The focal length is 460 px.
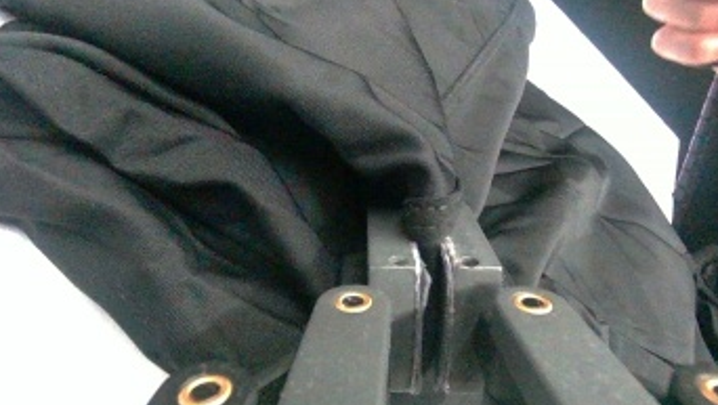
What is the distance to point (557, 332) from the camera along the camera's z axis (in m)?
0.065

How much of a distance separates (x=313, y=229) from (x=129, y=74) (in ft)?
0.154

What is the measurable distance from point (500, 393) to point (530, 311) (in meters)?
0.016

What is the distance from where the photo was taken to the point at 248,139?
98 mm

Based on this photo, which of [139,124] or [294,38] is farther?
[294,38]

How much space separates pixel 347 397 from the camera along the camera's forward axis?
0.176ft

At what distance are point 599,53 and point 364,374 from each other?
38.6 cm

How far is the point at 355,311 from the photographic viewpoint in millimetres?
70

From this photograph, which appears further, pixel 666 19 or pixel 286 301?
pixel 666 19

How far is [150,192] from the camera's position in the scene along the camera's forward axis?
0.089 meters

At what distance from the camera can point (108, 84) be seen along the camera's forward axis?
8.9 centimetres

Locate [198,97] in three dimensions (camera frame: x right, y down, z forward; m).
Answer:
(-0.033, -0.022, 0.095)

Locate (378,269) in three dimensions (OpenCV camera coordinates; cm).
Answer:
(0.4, 1.2, 8.1)

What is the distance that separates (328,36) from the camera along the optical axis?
0.428 feet

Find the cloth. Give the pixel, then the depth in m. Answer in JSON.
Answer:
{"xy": [244, 129], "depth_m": 0.098}

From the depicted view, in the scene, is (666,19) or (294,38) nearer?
(294,38)

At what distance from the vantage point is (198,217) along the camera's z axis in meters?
0.092

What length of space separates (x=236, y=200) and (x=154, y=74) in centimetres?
3.1
